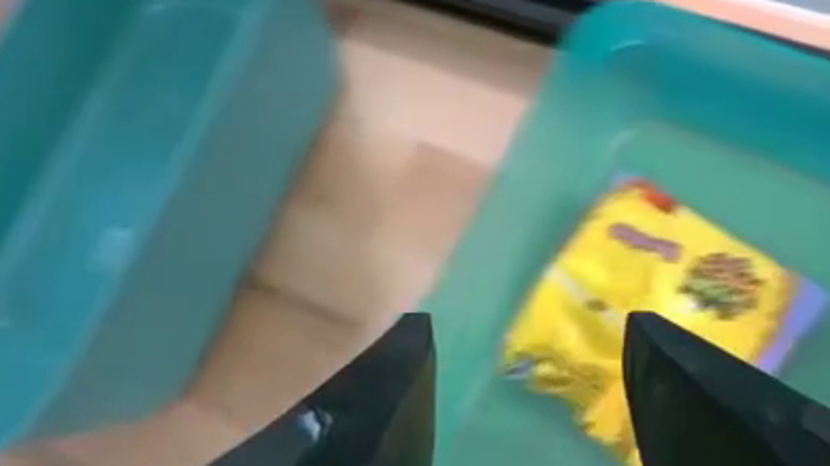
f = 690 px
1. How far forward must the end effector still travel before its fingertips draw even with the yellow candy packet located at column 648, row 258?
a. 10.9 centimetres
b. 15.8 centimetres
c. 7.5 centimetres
a
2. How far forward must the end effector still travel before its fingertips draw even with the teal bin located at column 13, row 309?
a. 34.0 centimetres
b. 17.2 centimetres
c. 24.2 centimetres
b
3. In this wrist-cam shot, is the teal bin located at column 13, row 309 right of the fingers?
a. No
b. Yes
a
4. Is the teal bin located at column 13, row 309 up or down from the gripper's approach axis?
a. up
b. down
b
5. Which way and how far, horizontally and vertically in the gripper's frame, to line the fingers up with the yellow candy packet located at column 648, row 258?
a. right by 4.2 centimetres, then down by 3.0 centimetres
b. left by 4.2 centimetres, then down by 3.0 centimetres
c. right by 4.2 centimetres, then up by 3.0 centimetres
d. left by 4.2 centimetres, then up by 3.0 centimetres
a
